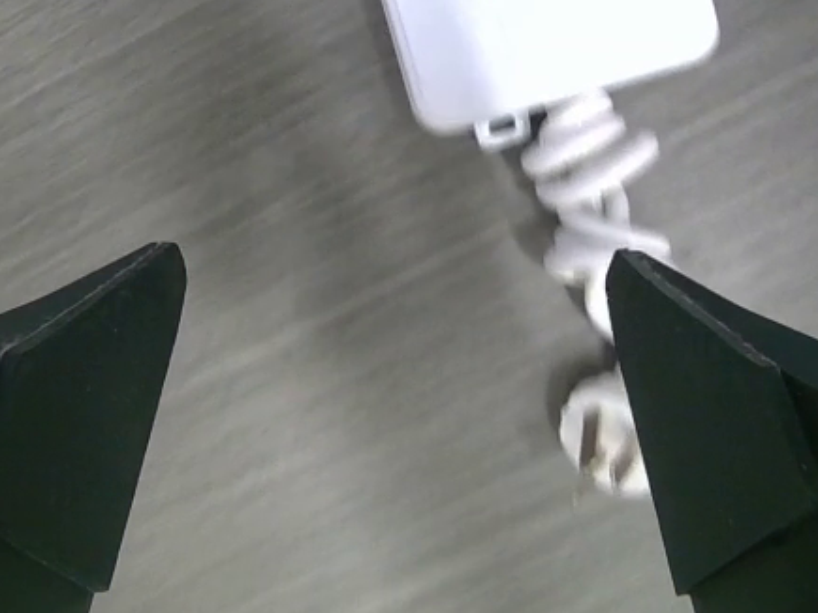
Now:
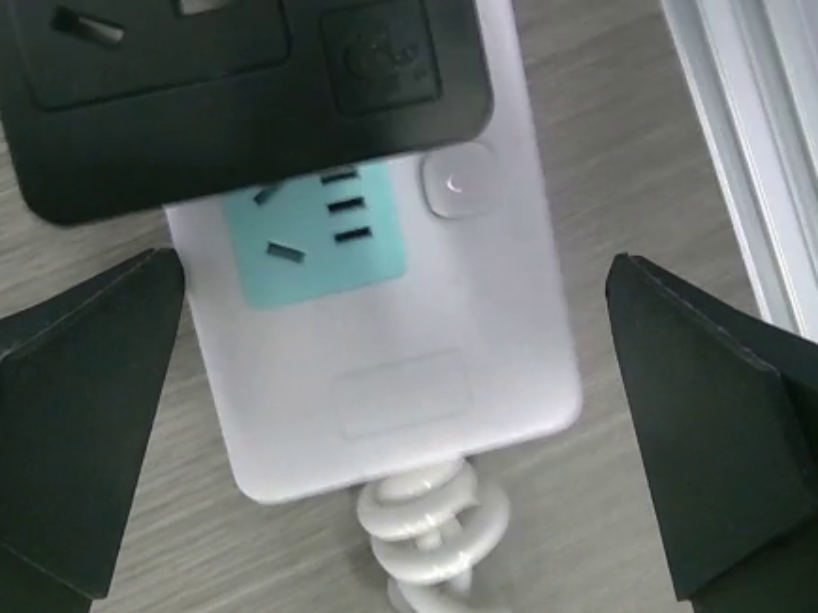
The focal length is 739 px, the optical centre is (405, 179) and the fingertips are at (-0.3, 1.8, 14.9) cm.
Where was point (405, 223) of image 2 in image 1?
out of view
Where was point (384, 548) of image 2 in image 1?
[545, 182]
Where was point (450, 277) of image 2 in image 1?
out of view
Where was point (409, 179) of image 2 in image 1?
out of view
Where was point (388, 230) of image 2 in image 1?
out of view
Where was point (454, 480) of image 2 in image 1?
[601, 117]
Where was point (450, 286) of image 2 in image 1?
out of view
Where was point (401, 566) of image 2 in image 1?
[561, 193]
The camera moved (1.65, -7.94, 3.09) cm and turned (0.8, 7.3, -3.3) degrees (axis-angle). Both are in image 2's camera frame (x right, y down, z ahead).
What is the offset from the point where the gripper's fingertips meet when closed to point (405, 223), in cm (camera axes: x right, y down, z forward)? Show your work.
Same point in image 1: out of view, so can't triangulate
Depth by eye ≈ 15.2 cm
Right of the camera = (x − centre x) × depth / focal length = (405 − 405) × 15.2 / 739 = 0.0 cm
Down from the camera = (y − centre y) × depth / focal length = (223 − 179) × 15.2 / 739 = 0.9 cm
From the fingertips = (right, down, depth) − fingertips = (0.0, 0.9, 15.2) − (-0.3, 1.8, 14.9) = (0.3, -0.9, 0.3) cm
Is that point where the fingertips would close? maybe
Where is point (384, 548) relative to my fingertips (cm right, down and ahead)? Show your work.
Same point in image 1: (545, 182)
Lens distortion: small
Without the rotation = (545, 182) rotated by (-0.8, -7.3, 3.3) degrees = (449, 197)
Shift in y = 197 − 548 = -351 px
Pixels from centre = 197 − 179 = 18 px
Depth = (focal length × move down − pixels from centre × move ahead) / shift = (739 × (-7.94) − 18 × 3.09) / (-351) = (-5867.66 − 55.62) / (-351) = -5923.28 / (-351) = 16.9 cm
Right of the camera = (x − centre x) × depth / focal length = (384 − 405) × 16.9 / 739 = -0.5 cm
Down from the camera = (y − centre y) × depth / focal length = (548 − 179) × 16.9 / 739 = 8.4 cm
From the fingertips = (right, down, depth) − fingertips = (-0.5, 8.4, 16.9) − (-0.3, 1.8, 14.9) = (-0.2, 6.6, 2.0) cm
Is that point where the fingertips would close? no
